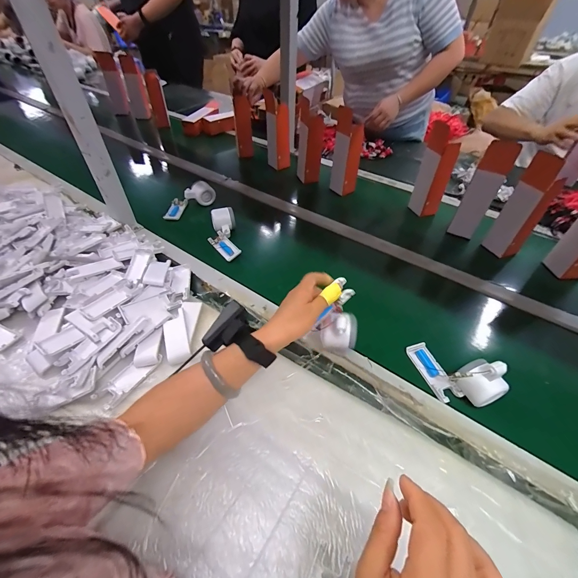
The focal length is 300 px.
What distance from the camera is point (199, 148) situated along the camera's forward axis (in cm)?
133.1

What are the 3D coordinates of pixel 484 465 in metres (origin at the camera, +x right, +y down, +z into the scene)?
(0.266, 0.240, 0.402)

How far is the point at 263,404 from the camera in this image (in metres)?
0.455

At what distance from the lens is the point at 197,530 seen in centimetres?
34.9

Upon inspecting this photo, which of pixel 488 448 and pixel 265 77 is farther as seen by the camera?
pixel 265 77

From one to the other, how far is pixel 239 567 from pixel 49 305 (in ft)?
1.761

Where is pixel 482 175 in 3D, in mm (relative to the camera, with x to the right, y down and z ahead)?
(441, -258, 674)

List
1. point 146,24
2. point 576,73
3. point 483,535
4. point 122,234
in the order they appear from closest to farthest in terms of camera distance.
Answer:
point 483,535
point 122,234
point 576,73
point 146,24

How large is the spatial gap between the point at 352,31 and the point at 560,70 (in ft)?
2.556

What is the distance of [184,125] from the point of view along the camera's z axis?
1213 millimetres

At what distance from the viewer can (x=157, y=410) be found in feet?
1.184

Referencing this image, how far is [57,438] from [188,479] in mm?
162

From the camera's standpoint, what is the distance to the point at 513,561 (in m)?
0.334

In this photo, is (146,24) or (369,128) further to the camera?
(146,24)

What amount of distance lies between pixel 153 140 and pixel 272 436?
1.457 m

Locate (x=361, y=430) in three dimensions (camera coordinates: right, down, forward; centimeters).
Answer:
(10.5, 20.5, 42.8)

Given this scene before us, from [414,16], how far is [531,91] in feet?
1.876

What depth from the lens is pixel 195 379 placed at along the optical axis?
14.91 inches

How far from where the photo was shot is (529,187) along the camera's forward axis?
62.5cm

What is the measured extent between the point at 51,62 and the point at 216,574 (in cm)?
117.0

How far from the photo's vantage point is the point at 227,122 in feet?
4.140

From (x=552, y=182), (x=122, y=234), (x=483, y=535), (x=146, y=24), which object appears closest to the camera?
(x=483, y=535)

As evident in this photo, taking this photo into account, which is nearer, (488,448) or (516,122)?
(488,448)
